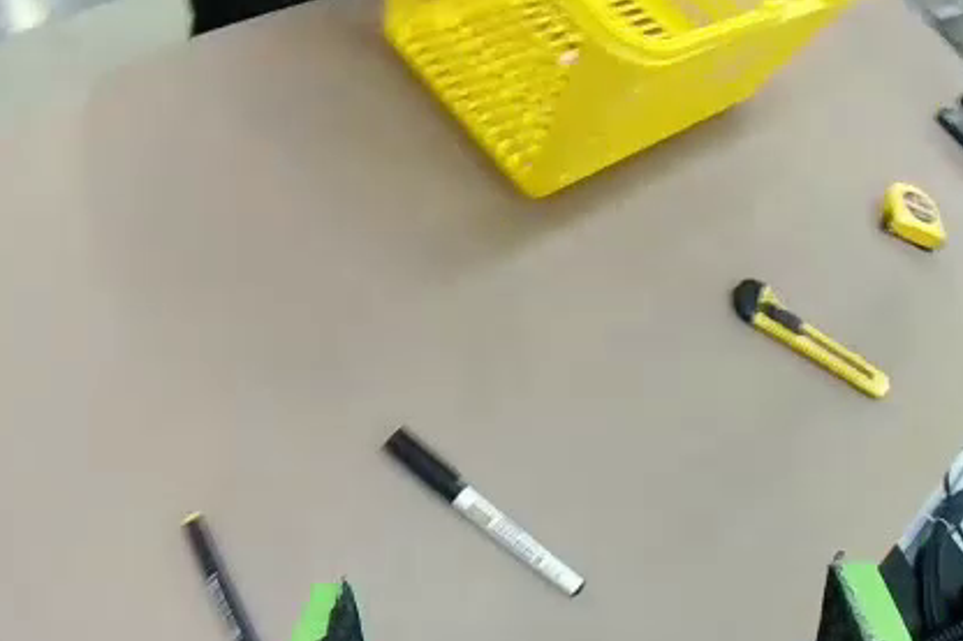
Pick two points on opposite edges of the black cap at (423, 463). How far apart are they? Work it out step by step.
Physical size ≈ 5.0 cm
Opposite edges: (390, 435), (459, 493)
Apparent size = √((459 − 390)² + (493 − 435)²) = 90 px
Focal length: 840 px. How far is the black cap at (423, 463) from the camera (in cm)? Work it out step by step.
Depth = focal length × physical size / apparent size = 840 × 5.0 / 90 = 46.7 cm
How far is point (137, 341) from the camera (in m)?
0.434
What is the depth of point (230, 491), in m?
0.416
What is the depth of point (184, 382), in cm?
43.3
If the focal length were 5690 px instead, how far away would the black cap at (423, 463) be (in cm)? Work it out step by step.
Depth = focal length × physical size / apparent size = 5690 × 5.0 / 90 = 316.1 cm
